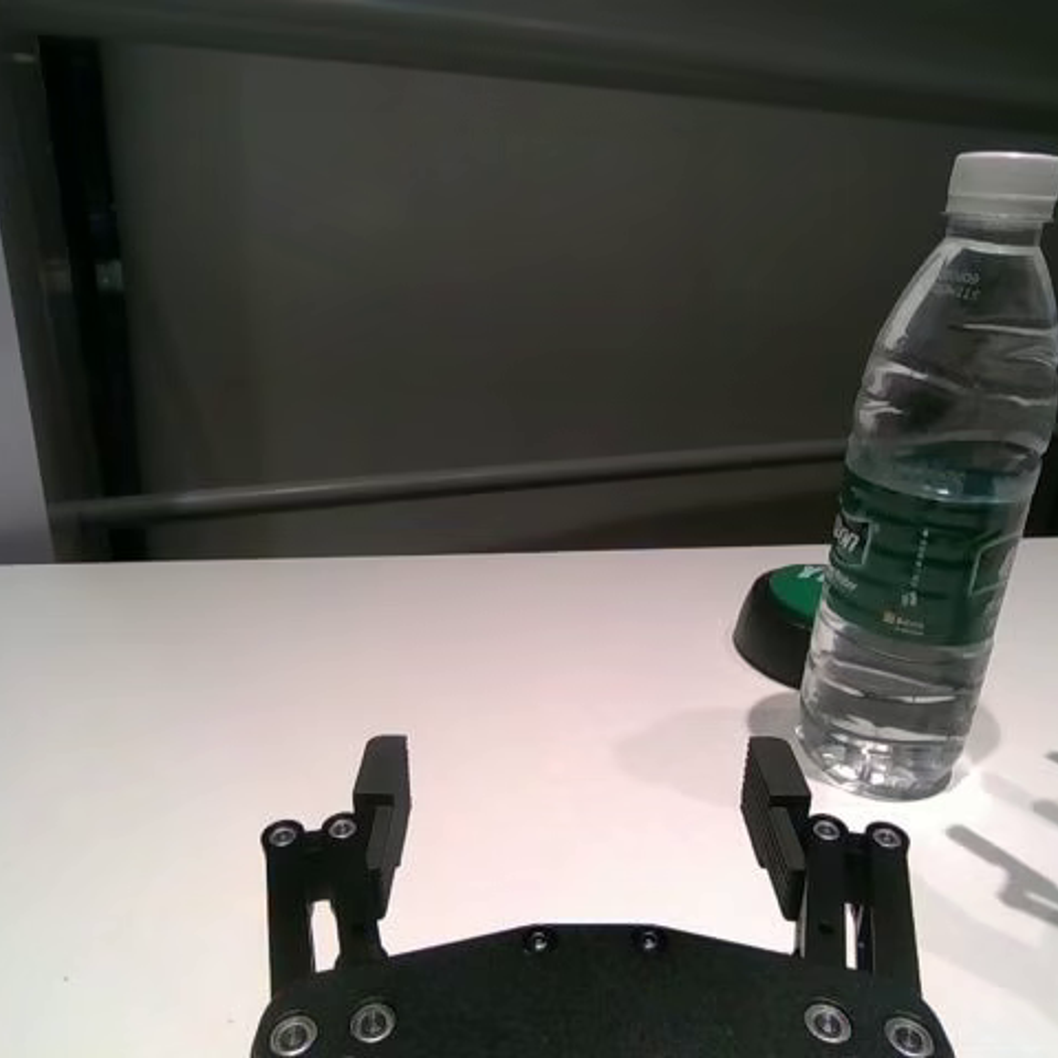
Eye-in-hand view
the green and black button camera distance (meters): 0.388
